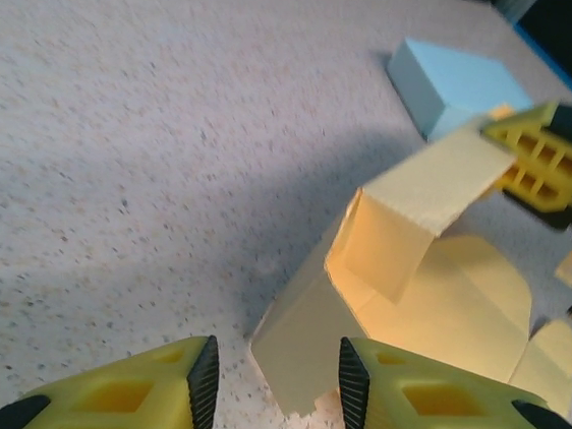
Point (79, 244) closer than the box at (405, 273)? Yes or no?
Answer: no
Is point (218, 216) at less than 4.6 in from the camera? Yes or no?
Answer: no
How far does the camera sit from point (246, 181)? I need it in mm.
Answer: Estimated at 292 mm.
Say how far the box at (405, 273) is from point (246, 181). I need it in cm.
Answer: Best guess: 15 cm.
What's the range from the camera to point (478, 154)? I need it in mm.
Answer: 224 mm, roughly.
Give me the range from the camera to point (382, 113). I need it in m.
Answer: Depth: 0.41 m.
